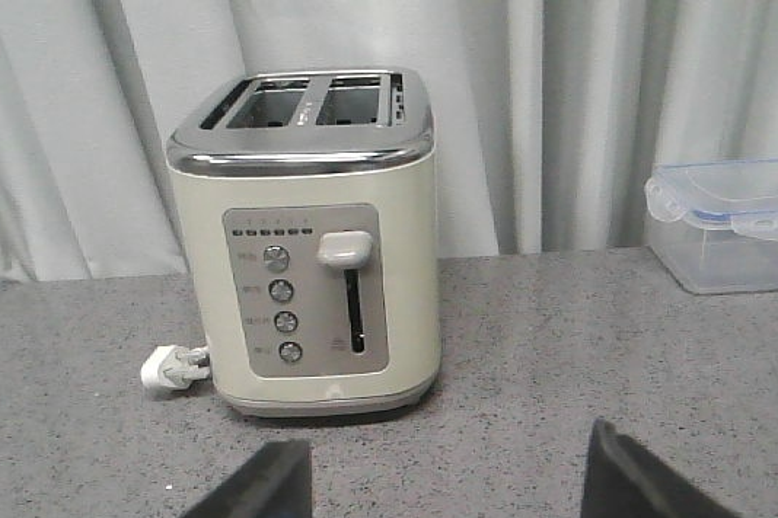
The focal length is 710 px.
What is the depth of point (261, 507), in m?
0.090
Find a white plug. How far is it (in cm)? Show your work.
Position in the image: (166, 367)
Edge pixels: (172, 345), (178, 389)
Size in the image = sqrt((178 - 172)^2 + (389 - 345)^2) = 44 px
Real size: about 3.1 cm
Depth = focal length * real size / size in the image = 710 * 3.1 / 44 = 50.0 cm
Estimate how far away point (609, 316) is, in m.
0.578
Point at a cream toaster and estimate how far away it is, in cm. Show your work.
Position in the image: (318, 248)
Edge pixels: (185, 248), (434, 237)
Size in the image = sqrt((434 - 185)^2 + (248 - 237)^2) = 249 px
Real size: about 14.1 cm
Depth = focal length * real size / size in the image = 710 * 14.1 / 249 = 40.2 cm
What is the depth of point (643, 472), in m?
0.097
